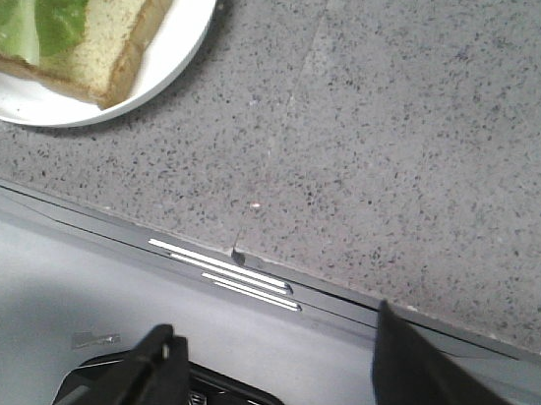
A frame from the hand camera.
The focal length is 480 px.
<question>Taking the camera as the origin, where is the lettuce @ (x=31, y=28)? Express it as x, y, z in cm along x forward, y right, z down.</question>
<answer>(25.4, -12.3, -10.1)</answer>
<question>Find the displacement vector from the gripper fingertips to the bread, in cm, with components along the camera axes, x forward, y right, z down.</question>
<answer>(15.1, -9.8, -11.5)</answer>
